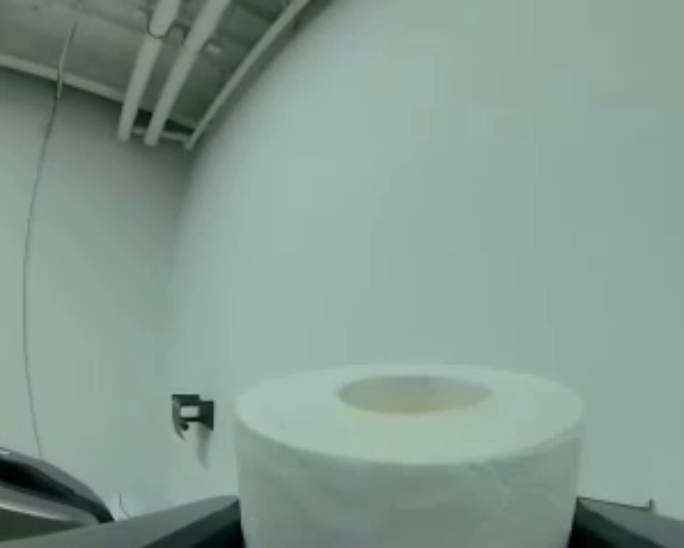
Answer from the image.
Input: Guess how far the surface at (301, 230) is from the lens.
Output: From the lens, the surface at (301, 230) is about 0.797 m away.
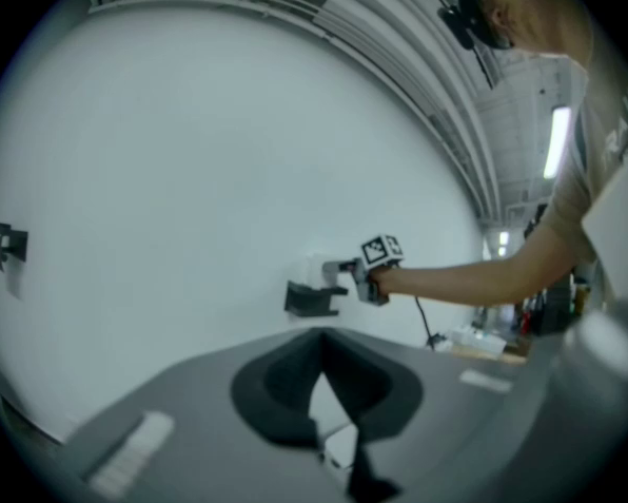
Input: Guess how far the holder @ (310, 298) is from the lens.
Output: From the lens, the holder @ (310, 298) is about 0.502 m away.
